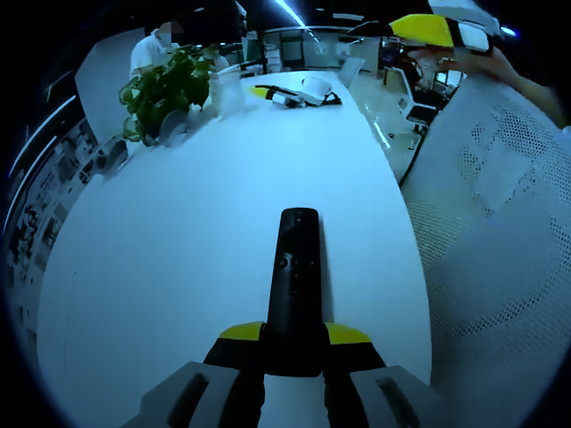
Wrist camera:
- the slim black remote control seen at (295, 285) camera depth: 11.3 centimeters
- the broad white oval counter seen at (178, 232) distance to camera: 20.2 centimeters
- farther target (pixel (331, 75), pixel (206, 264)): pixel (331, 75)
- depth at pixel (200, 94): 40.5 centimeters
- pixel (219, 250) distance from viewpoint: 18.3 centimeters
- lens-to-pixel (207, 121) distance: 44.0 centimeters
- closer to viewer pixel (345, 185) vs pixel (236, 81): pixel (345, 185)
